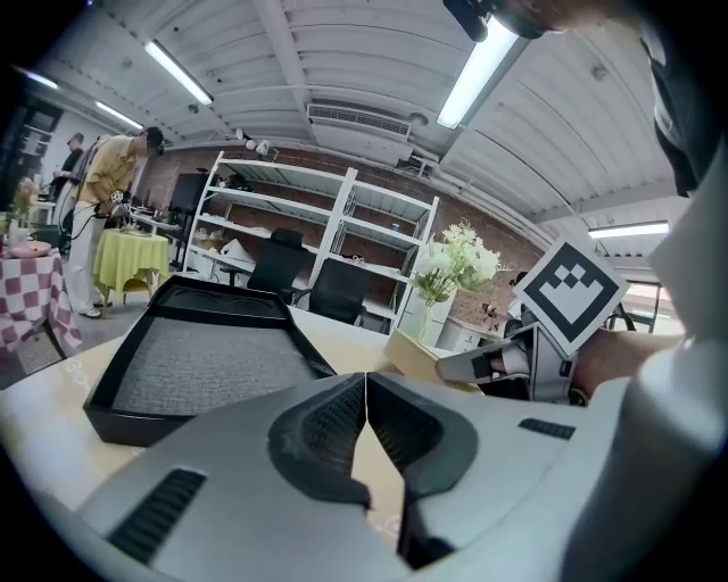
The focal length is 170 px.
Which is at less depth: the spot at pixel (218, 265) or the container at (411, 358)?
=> The container at (411, 358).
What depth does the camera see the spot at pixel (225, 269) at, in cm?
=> Around 118.5 cm.
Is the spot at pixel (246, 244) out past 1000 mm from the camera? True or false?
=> True.
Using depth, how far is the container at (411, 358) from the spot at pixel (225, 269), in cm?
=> Around 155.8 cm.
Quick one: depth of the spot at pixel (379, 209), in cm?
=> Around 224.1 cm.
